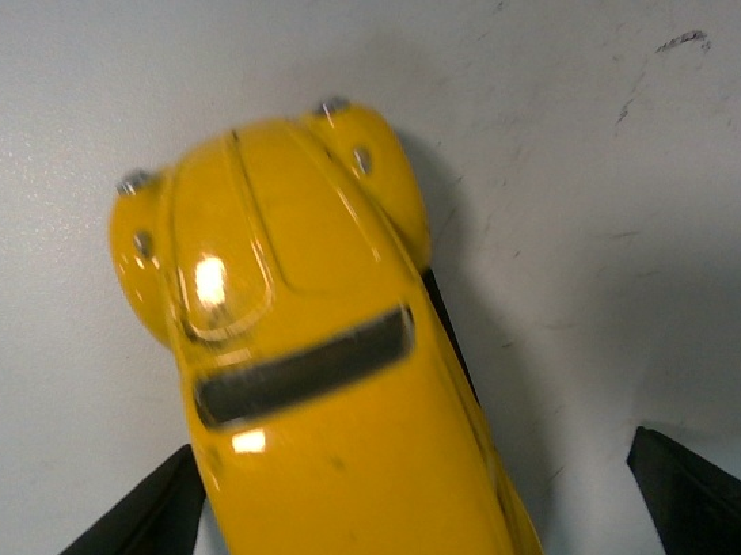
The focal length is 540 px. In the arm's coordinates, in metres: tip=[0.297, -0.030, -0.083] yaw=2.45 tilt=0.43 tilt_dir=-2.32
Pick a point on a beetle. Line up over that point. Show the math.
Beetle: pixel (320, 407)
Where the gripper would land: (391, 453)
Offset right in the picture ≈ -0.013 m
Offset up in the picture ≈ 0.014 m
Picture right, in the arm's axes = (cos(yaw), sin(yaw)) = (cos(2.45), sin(2.45)) = (-0.770, 0.638)
Picture up, in the arm's axes = (-sin(yaw), cos(yaw)) = (-0.638, -0.770)
Move = offset right × picture right + offset up × picture up = -0.013 × (-0.770, 0.638) + 0.014 × (-0.638, -0.770) = (0.001, -0.019) m
Goal = tip + move = (0.297, -0.030) + (0.001, -0.019) = (0.298, -0.049) m
Length of the move = √(0.001² + (-0.019)²) = 0.019 m
Already lined up (within 0.02 m)? 0.019 < 0.02, so yes
